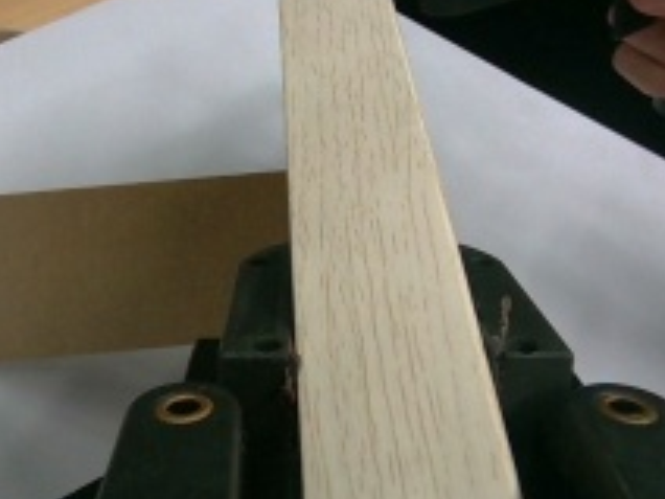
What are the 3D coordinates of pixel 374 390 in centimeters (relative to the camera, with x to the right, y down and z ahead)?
(0.5, 1.6, 7.5)

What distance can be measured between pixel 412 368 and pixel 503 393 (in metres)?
0.012

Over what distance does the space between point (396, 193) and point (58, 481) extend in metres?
0.189

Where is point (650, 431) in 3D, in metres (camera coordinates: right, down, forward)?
(0.031, 0.018, 0.068)

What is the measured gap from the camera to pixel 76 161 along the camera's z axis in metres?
0.335

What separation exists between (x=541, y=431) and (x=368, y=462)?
22 mm

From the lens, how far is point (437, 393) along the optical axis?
7.5 centimetres

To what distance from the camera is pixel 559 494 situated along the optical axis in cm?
7.3

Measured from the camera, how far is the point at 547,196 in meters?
0.443

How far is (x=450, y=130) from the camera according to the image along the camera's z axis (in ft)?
1.509

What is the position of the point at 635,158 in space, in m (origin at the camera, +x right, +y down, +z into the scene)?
(0.222, -0.066, 0.513)

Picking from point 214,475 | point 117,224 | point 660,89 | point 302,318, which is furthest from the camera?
point 660,89

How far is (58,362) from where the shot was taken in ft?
0.851

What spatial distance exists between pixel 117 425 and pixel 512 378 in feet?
0.669

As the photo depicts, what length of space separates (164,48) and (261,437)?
0.387 metres

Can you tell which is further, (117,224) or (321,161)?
(117,224)

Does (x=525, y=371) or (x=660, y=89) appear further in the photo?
(x=660, y=89)

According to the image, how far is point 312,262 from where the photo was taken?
0.089m

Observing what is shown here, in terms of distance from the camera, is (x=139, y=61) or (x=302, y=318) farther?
(x=139, y=61)

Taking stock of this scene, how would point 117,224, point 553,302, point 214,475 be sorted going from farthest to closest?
1. point 553,302
2. point 117,224
3. point 214,475

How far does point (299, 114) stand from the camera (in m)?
0.116

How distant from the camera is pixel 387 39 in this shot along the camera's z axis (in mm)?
141

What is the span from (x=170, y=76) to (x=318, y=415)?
36.7 cm
